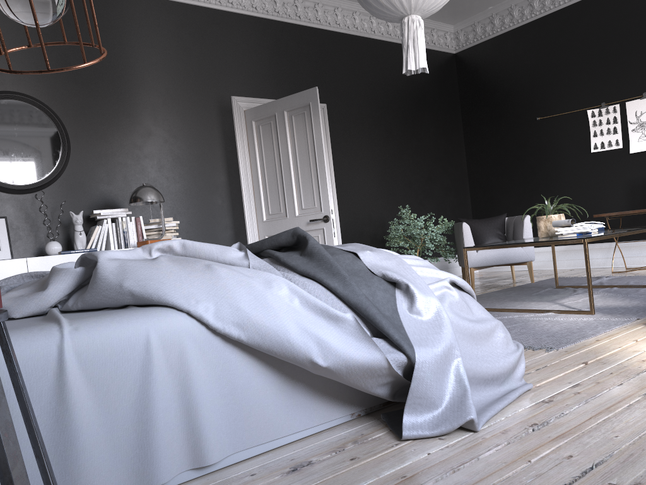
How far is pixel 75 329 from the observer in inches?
66.2

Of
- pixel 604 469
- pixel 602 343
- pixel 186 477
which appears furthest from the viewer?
pixel 602 343

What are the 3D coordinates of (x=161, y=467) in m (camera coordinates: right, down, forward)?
(-0.51, 0.67, 1.76)

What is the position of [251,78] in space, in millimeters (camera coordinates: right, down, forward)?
(-846, -2066, 6606)

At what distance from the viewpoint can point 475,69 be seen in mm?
8697

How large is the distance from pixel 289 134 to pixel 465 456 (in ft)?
15.9

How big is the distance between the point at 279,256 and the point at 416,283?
582 mm

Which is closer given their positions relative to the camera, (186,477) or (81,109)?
(186,477)

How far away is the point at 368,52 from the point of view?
25.6 feet

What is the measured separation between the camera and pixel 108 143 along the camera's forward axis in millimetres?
5545

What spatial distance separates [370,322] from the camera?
210 cm

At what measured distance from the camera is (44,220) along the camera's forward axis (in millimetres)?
4822

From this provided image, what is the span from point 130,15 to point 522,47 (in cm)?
540

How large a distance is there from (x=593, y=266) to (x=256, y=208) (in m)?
4.57

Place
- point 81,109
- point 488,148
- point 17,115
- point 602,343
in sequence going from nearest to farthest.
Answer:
point 602,343, point 17,115, point 81,109, point 488,148

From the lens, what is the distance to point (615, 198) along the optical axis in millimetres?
7242

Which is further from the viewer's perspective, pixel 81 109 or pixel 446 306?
pixel 81 109

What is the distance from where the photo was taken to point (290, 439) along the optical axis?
2102mm

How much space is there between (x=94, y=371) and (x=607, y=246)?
722cm

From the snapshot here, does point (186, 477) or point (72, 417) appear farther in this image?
point (186, 477)

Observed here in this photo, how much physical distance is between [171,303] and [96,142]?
4.18 metres

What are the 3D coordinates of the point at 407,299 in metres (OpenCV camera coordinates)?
(0.34, 0.18, 2.27)

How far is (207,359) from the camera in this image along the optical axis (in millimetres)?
1907
